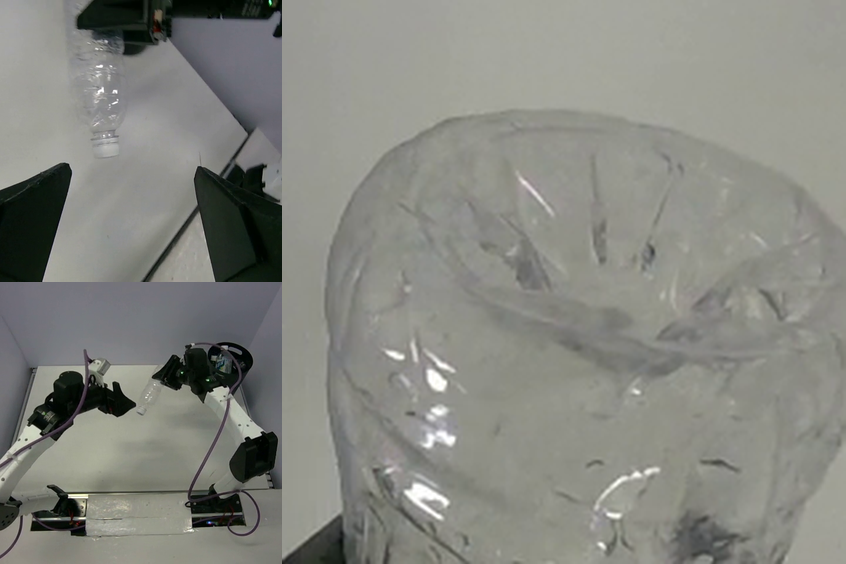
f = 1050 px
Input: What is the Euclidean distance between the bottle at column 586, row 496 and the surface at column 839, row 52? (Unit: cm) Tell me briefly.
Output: Just about 33.6 cm.
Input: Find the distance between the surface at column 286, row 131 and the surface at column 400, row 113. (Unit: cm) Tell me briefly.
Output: Approximately 13.1 cm.
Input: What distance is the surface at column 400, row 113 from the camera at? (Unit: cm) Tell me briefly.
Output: Roughly 62.3 cm from the viewpoint.
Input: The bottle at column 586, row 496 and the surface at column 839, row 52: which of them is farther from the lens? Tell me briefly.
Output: I think the surface at column 839, row 52.
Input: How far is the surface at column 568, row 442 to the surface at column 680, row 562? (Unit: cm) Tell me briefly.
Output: Roughly 1.8 cm.
